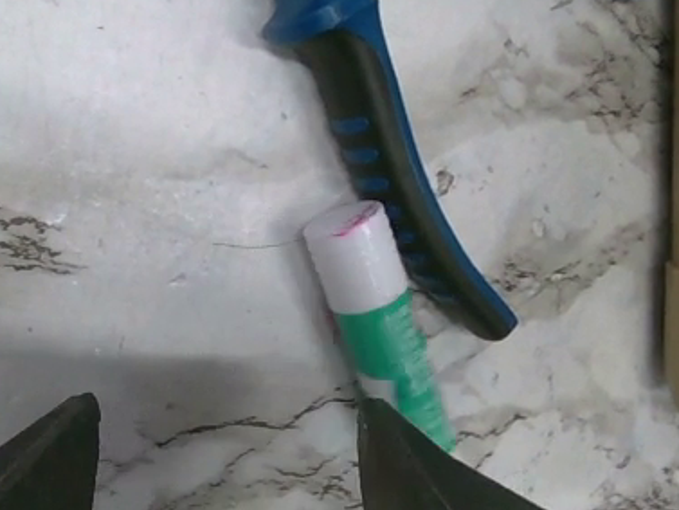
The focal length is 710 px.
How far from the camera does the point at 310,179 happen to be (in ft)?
0.579

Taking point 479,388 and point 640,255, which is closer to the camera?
point 479,388

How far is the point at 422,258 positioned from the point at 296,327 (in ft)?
0.117

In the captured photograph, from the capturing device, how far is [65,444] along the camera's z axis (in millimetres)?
114

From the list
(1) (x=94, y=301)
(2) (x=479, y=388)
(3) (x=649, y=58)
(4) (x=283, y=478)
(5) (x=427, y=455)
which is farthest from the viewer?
(3) (x=649, y=58)

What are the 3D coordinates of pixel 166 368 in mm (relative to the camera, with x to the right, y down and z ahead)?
(-40, 26, 159)

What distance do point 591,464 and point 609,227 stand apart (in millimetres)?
83

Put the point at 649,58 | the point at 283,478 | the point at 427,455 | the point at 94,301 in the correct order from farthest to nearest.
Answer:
the point at 649,58
the point at 283,478
the point at 94,301
the point at 427,455

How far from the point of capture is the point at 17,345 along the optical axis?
0.140 m

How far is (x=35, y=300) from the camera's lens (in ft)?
0.463

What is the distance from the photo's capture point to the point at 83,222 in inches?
5.74

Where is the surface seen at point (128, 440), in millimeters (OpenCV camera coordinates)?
(-48, 43, 155)

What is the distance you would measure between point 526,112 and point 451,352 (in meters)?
0.073

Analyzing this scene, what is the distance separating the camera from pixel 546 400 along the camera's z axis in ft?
0.774

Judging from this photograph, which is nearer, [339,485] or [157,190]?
[157,190]

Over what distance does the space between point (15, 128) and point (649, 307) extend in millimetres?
218

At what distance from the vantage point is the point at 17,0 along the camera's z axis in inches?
5.31

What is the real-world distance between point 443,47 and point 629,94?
7.9 cm

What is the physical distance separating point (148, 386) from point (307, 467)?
52 mm

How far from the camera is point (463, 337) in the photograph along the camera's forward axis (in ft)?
0.694

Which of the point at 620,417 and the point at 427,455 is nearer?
the point at 427,455

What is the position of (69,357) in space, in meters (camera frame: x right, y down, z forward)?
(-0.058, 0.022, 0.146)

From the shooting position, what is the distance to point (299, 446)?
0.598 ft
